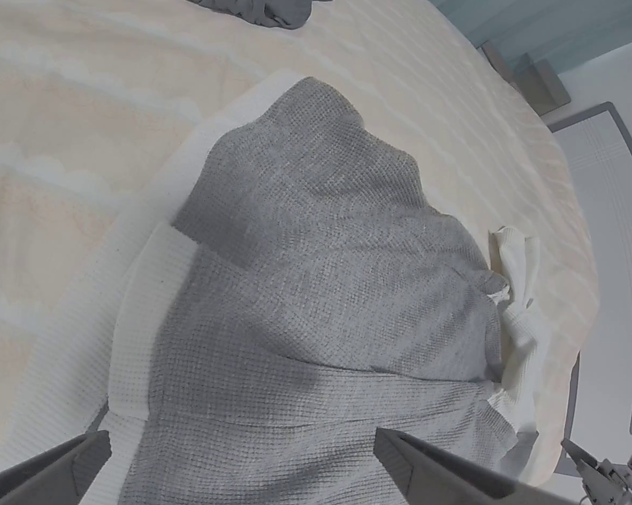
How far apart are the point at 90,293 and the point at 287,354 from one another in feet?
0.379

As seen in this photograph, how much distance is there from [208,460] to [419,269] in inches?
9.36

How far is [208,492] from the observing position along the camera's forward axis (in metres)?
0.105

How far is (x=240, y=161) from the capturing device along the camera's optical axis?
6.70 inches

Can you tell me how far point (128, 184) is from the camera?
0.137 meters

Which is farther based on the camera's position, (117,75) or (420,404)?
(420,404)

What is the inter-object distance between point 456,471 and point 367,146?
202 mm

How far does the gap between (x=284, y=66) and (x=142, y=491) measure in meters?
0.348

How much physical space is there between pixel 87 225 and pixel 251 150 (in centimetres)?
11.3

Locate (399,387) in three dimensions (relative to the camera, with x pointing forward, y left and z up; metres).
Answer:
(0.204, -0.070, -0.102)

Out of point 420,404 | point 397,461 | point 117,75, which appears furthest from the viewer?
point 420,404

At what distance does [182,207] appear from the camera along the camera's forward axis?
14.7cm

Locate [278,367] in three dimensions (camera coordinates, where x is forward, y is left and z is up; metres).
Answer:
(0.144, 0.019, -0.064)

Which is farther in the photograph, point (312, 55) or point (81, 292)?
point (312, 55)

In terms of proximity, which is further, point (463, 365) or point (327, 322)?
point (463, 365)

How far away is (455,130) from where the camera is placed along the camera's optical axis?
1.562 ft

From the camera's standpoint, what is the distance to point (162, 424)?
10.5cm

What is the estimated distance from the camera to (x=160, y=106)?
0.163 meters

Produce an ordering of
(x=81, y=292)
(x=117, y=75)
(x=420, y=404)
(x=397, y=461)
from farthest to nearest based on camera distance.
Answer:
(x=420, y=404)
(x=117, y=75)
(x=81, y=292)
(x=397, y=461)

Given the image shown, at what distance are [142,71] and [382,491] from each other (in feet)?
1.215

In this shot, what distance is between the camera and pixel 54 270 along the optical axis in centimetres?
9.9

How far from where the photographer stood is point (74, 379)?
0.090 m

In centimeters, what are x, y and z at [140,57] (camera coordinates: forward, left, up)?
(16.5, 12.2, 15.8)
